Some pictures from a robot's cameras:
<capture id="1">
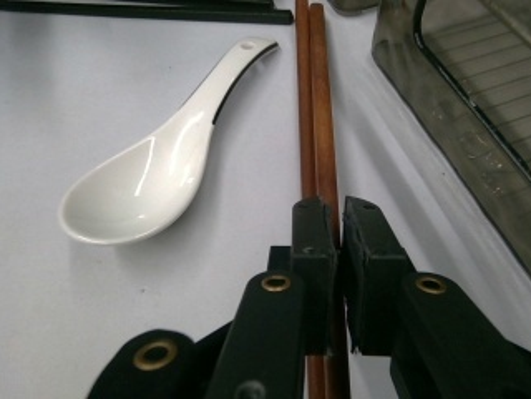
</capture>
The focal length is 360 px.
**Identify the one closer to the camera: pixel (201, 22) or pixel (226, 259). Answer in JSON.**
{"result": "pixel (226, 259)"}

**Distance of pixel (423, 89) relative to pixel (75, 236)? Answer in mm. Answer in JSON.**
{"result_mm": 141}

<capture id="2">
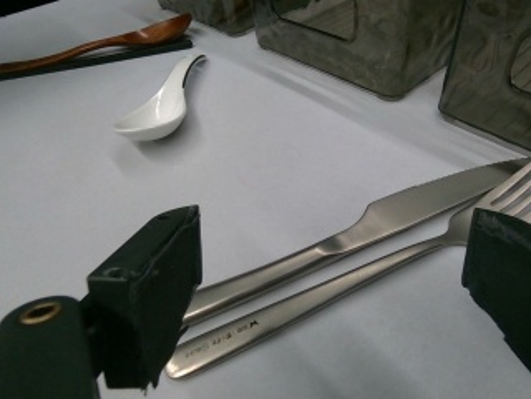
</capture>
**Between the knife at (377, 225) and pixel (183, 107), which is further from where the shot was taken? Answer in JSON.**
{"result": "pixel (183, 107)"}

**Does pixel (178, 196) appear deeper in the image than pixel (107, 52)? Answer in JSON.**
{"result": false}

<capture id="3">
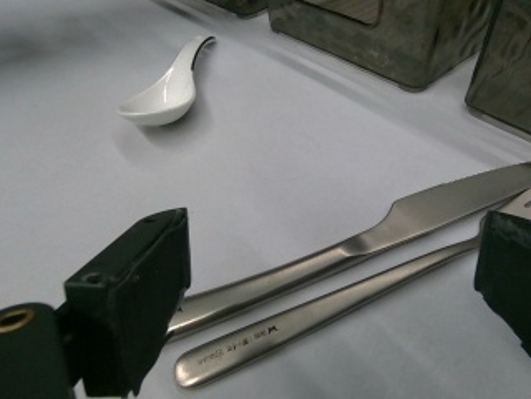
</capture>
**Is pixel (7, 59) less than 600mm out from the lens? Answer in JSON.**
{"result": true}

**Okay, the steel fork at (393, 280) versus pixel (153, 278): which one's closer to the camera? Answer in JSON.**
{"result": "pixel (153, 278)"}

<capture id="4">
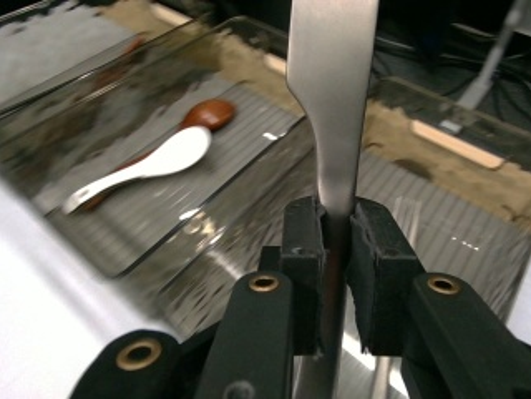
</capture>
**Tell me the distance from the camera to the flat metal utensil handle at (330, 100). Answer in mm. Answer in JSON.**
{"result_mm": 88}

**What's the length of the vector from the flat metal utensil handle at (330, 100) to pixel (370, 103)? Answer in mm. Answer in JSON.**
{"result_mm": 258}

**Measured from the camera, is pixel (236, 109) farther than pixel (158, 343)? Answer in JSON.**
{"result": true}

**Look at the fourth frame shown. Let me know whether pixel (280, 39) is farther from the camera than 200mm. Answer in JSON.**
{"result": true}

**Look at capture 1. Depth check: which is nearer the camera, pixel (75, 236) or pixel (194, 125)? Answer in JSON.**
{"result": "pixel (75, 236)"}

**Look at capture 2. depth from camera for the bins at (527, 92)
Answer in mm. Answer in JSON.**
{"result_mm": 167}

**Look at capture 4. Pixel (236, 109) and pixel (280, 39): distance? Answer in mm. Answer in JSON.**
{"result_mm": 88}

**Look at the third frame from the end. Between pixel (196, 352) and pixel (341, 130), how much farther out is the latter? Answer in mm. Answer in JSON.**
{"result_mm": 79}

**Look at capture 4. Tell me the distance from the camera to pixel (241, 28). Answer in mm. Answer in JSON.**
{"result_mm": 375}

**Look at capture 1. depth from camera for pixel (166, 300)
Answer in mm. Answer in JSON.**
{"result_mm": 132}

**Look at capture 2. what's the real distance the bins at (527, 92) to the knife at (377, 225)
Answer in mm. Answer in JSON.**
{"result_mm": 101}

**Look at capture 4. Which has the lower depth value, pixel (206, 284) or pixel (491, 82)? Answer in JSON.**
{"result": "pixel (206, 284)"}

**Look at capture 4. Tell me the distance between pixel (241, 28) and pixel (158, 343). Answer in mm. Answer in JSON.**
{"result_mm": 373}

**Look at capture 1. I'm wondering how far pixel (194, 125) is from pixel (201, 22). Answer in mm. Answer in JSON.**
{"result_mm": 89}

